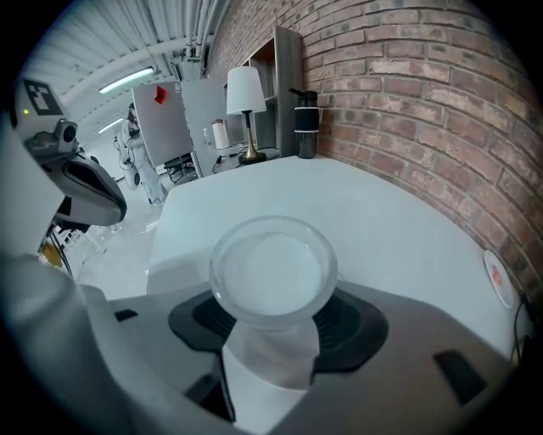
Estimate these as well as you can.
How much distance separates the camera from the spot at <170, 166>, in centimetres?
228.1 centimetres

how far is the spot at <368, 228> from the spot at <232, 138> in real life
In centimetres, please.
133.9 centimetres

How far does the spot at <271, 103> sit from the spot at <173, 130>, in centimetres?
119.1 centimetres

